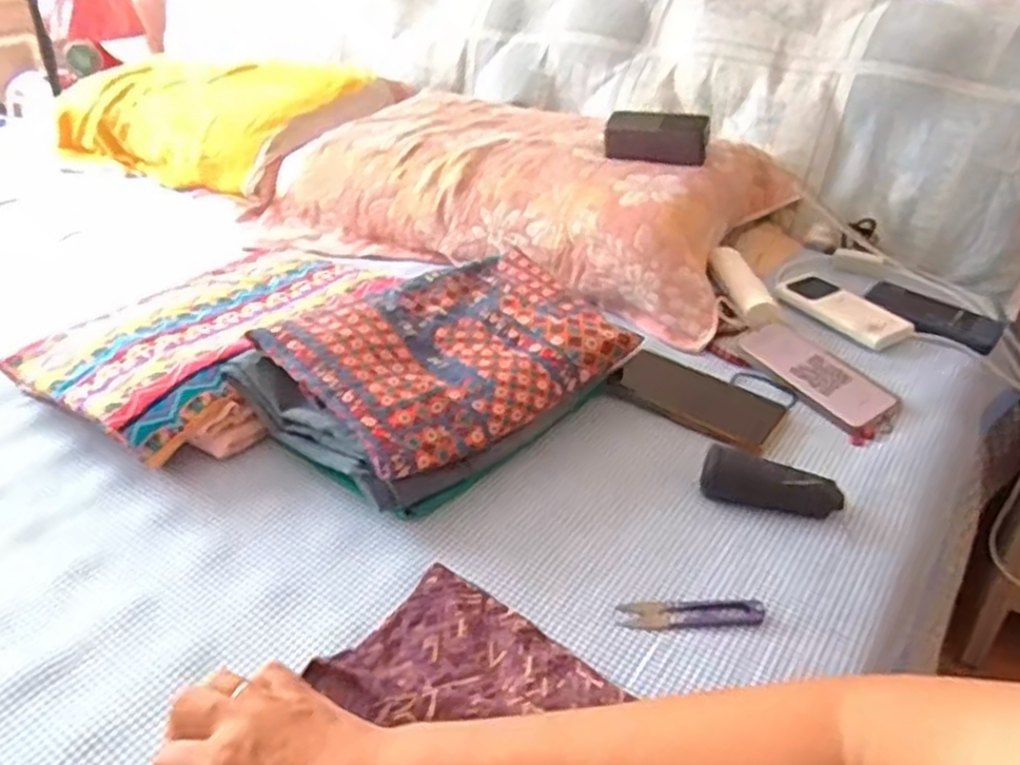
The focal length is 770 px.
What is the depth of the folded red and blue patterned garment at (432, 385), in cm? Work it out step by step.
Edge pixels: (293, 452), (548, 275)
True span ≈ 28.7 cm
Span in the image = sqrt((548 - 293)^2 + (452 - 275)^2) = 310 px
Distance = focal length * true span / span in the image = 770 * 28.7 / 310 = 71.3 cm
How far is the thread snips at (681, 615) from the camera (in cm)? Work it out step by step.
Edge pixels: (620, 612), (765, 609)
True span ≈ 10.3 cm
Span in the image = sqrt((765 - 620)^2 + (612 - 609)^2) = 145 px
Distance = focal length * true span / span in the image = 770 * 10.3 / 145 = 54.7 cm
